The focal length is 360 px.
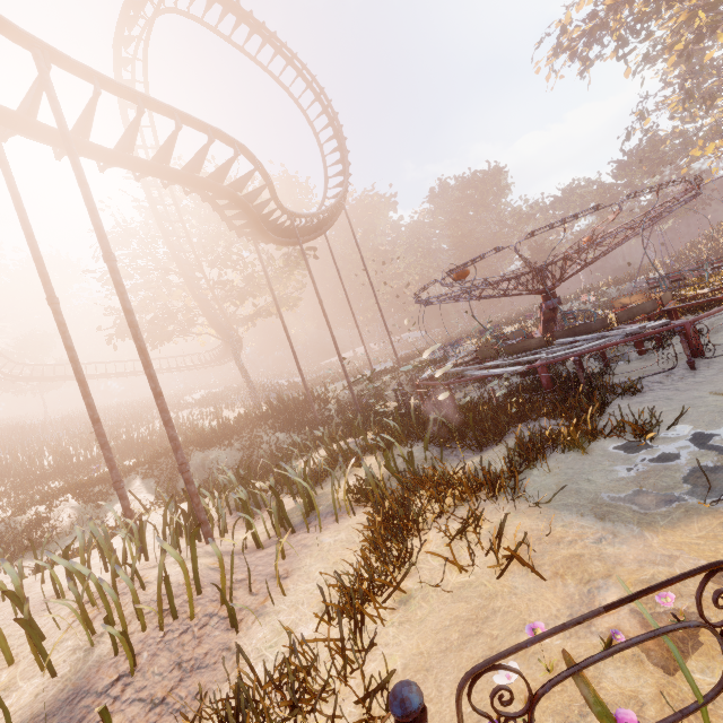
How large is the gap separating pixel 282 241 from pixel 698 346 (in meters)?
15.1

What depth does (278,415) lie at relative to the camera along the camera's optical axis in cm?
1848

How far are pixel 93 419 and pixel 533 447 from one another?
27.9 feet

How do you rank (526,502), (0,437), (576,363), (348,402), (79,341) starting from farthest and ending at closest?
(79,341)
(0,437)
(348,402)
(576,363)
(526,502)

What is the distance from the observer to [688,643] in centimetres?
243

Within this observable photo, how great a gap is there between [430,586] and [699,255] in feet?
143

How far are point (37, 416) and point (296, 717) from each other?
249ft

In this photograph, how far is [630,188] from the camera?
5553 cm

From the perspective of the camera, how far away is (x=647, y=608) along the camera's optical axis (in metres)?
2.76

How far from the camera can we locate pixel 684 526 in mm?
3434

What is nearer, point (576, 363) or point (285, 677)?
point (285, 677)

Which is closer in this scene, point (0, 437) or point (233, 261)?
point (233, 261)

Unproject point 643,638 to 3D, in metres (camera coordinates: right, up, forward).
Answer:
(1.32, -1.30, 1.70)

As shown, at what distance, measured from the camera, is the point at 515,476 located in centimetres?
508

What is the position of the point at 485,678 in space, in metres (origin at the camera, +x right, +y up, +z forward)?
(0.91, -2.34, 2.67)

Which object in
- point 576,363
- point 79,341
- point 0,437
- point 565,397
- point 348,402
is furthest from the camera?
point 79,341

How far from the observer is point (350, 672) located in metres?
3.08

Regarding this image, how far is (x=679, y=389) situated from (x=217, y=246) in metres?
27.8

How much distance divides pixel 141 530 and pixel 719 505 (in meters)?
7.80

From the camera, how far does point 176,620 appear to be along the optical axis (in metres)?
4.46

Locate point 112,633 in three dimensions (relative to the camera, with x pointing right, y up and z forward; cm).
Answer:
(-258, -282, 375)

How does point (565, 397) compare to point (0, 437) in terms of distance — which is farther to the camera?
point (0, 437)

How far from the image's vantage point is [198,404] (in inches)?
1407
